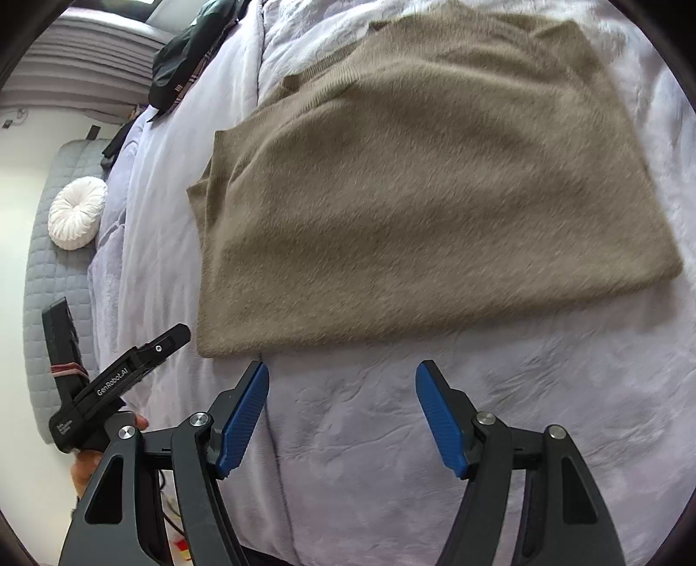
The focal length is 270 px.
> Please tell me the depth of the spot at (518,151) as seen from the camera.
4.9 in
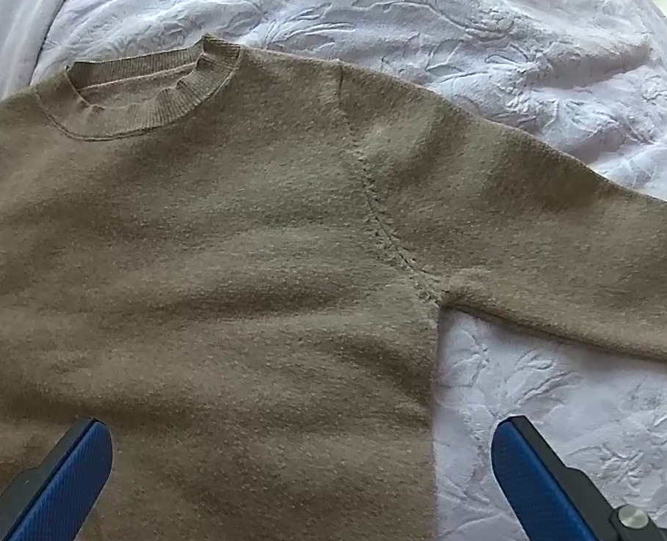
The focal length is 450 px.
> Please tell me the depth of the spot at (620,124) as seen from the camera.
11.9 in
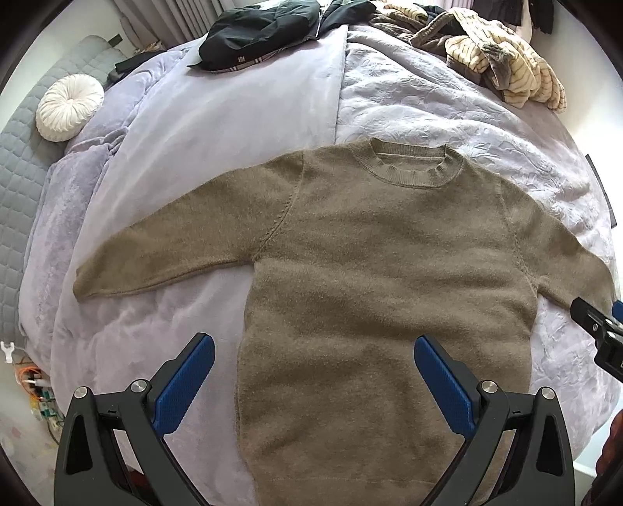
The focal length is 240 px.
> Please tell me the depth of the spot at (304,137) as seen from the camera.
13.6 in
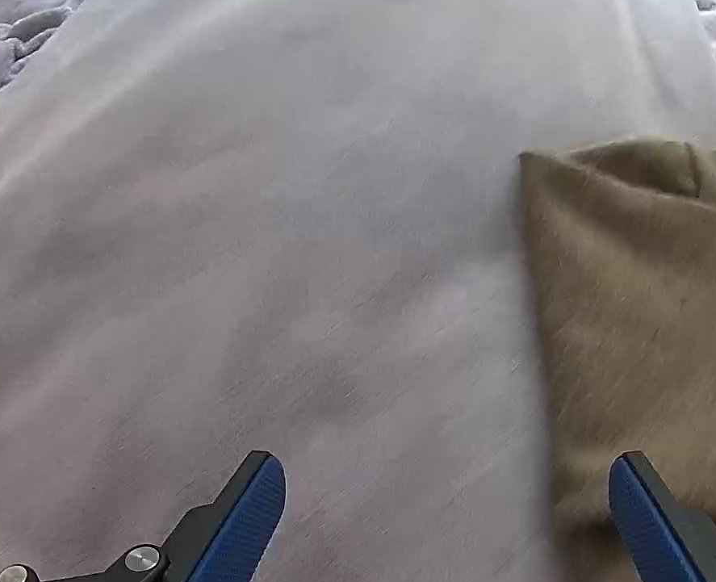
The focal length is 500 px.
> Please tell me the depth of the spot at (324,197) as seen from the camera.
7.4 in
